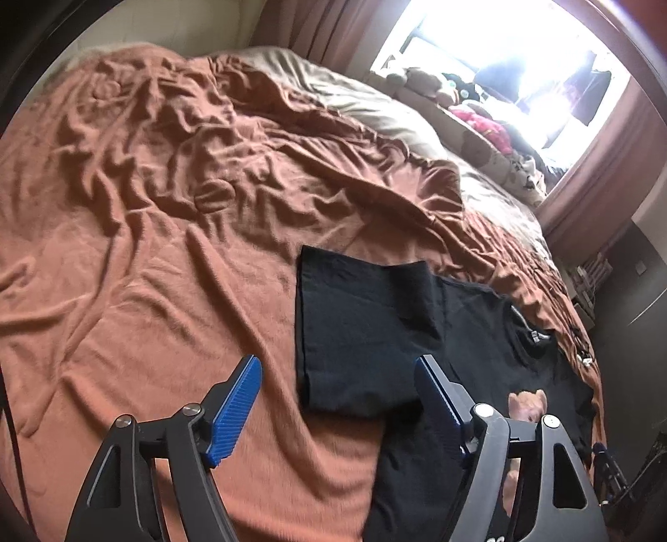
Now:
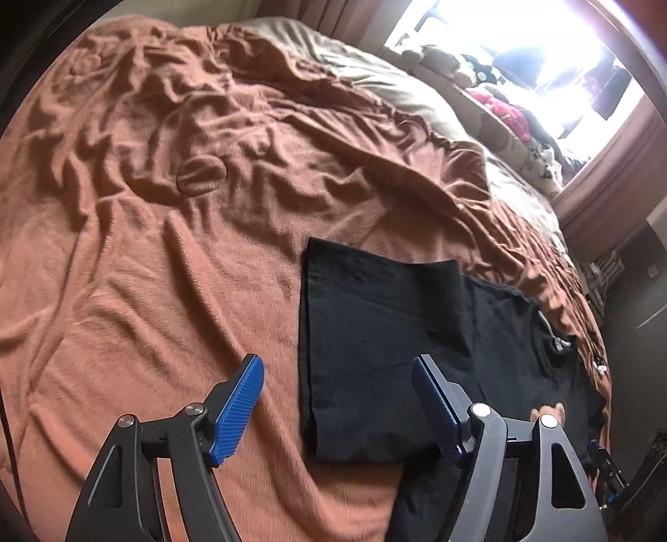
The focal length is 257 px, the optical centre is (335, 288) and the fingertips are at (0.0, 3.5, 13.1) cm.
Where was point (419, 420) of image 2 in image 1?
[396, 383]
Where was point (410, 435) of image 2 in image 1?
[388, 394]
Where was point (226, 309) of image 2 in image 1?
[240, 297]
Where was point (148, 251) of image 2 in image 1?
[174, 253]
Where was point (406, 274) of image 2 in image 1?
[382, 274]
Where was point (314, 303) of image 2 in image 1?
[307, 295]
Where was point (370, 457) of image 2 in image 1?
[355, 410]
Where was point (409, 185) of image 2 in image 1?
[385, 202]
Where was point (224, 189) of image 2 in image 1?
[233, 208]
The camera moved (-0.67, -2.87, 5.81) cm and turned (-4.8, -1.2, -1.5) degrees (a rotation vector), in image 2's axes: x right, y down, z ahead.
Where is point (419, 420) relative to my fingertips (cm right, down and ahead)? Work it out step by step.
Same point in image 1: (396, 383)
Lens distortion: too large to triangulate
Depth ≈ 17.6 cm
Right of the camera ≈ 6.7 cm
Down from the camera ≈ 10.4 cm
From the fingertips = (right, down, depth) − fingertips = (6.7, 10.4, 17.6) − (0.0, 3.5, 13.1) = (6.7, 6.9, 4.5) cm
Between the fingers? no
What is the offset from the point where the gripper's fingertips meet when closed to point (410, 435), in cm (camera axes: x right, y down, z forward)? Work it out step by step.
Same point in image 1: (388, 394)
Lens distortion: too large to triangulate
Depth ≈ 16.6 cm
Right of the camera ≈ 5.7 cm
Down from the camera ≈ 11.2 cm
From the fingertips = (right, down, depth) − fingertips = (5.7, 11.2, 16.6) − (0.0, 3.5, 13.1) = (5.7, 7.7, 3.5) cm
Between the fingers? no
